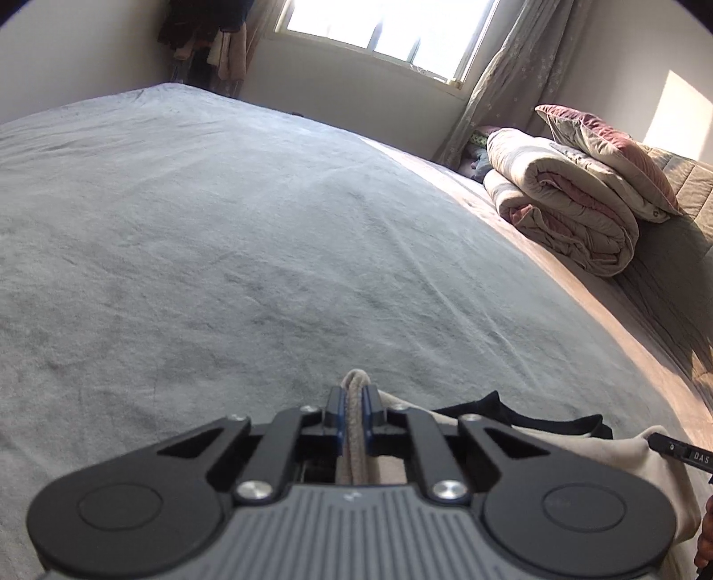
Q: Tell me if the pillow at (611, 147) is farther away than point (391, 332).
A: yes
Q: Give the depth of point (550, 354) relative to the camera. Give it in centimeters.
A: 35.6
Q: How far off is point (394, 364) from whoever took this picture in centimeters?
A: 24.9
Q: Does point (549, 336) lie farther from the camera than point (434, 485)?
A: yes
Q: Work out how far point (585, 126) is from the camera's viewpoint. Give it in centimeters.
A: 79.6
